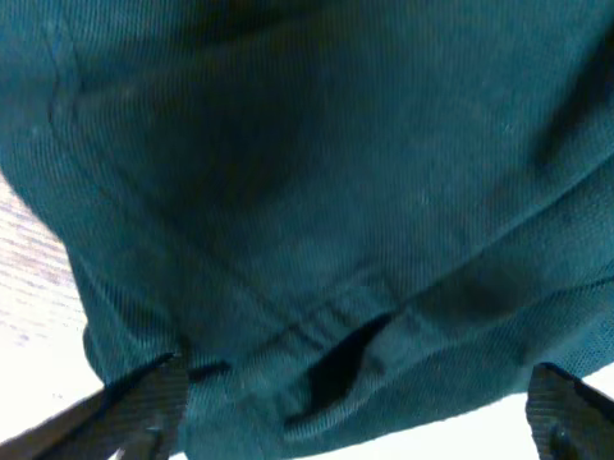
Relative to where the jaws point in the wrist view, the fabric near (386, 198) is 3.8cm up.
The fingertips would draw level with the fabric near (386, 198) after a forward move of 1.6cm.
